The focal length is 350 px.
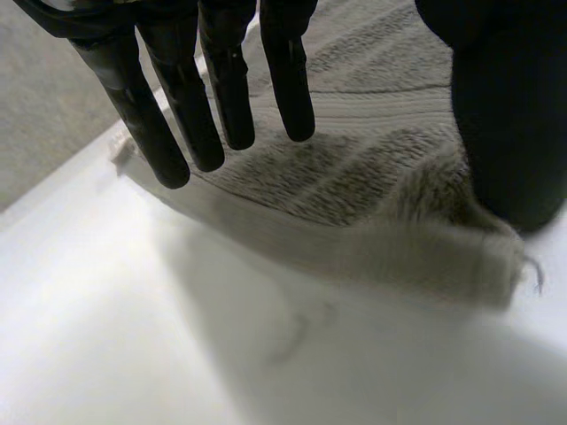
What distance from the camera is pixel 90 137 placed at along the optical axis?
1.829 ft

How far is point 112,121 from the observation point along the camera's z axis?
56.8cm

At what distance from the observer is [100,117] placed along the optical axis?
55.8 cm

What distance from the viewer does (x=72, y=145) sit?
54.8 centimetres

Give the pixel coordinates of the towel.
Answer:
(354, 177)

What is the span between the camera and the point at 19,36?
1.566 ft

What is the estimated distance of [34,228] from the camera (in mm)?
346

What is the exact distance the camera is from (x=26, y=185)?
1.740 feet

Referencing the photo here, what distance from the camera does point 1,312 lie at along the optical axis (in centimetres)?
23.4

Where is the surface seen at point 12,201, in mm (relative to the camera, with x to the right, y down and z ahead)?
(-415, -22, 527)

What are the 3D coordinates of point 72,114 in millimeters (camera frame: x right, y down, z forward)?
(-330, -157, 536)
